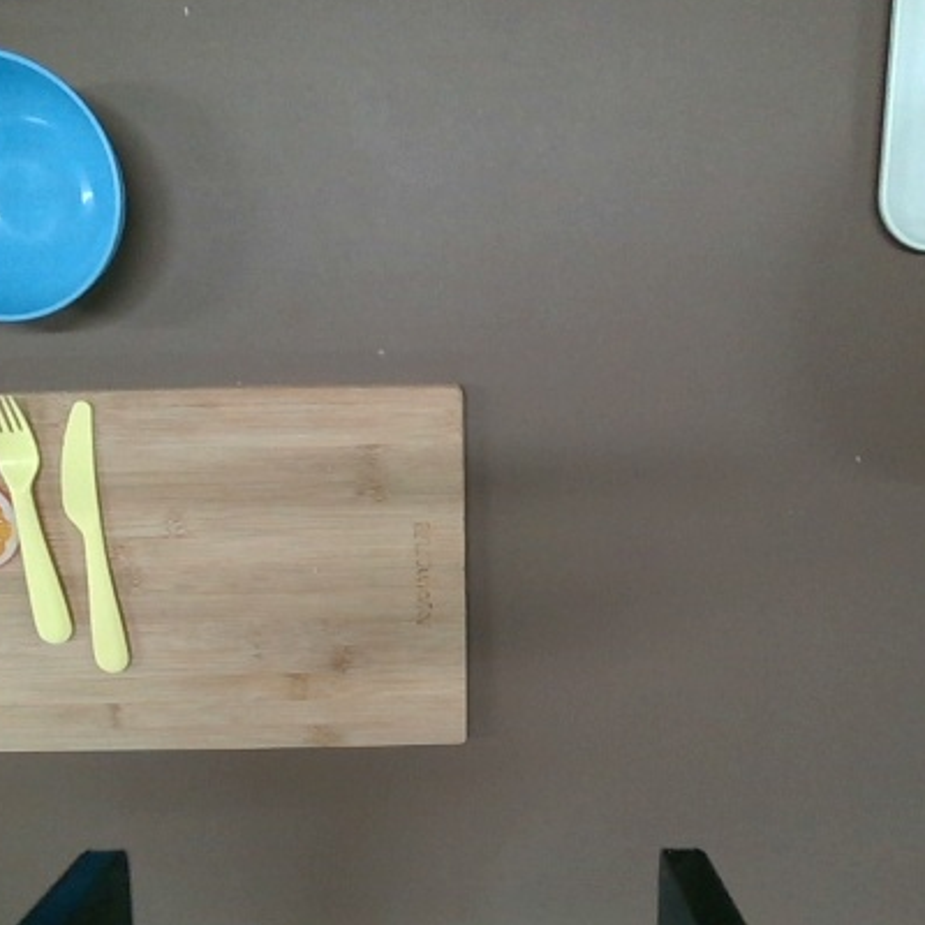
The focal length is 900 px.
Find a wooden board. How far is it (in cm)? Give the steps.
Location: (290, 542)
Endpoints: (206, 391), (211, 748)
Apparent span = √((211 − 206)² + (748 − 391)²) = 357 px
Actual span ≈ 23.6 cm
Distance = focal length × actual span ÷ apparent span = 900 × 23.6 ÷ 357 = 59.5 cm
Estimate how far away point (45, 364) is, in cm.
53.9
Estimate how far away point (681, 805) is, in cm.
62.8
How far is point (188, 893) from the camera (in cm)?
63.9
